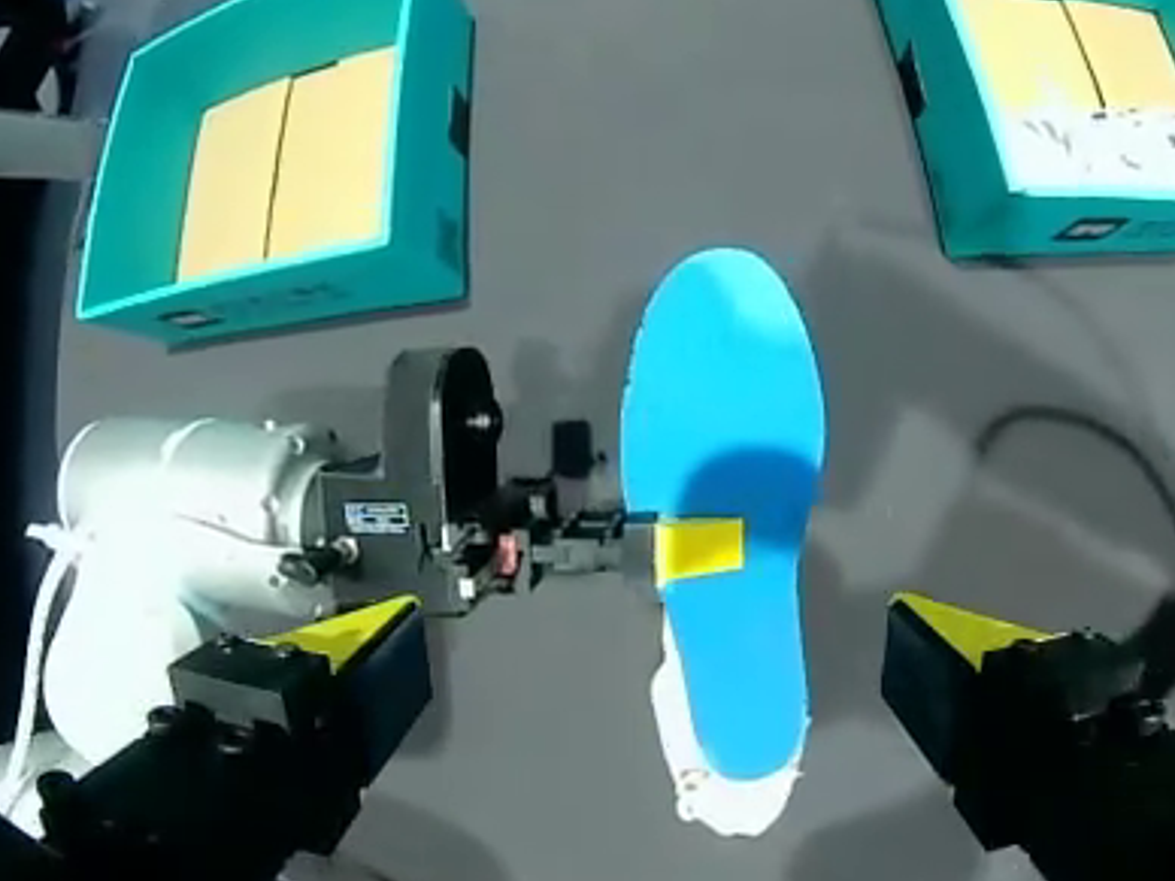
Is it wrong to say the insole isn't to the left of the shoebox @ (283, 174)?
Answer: no
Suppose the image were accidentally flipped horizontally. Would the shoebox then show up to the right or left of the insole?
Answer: right
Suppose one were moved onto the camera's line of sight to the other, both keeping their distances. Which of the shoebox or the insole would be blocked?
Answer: the shoebox
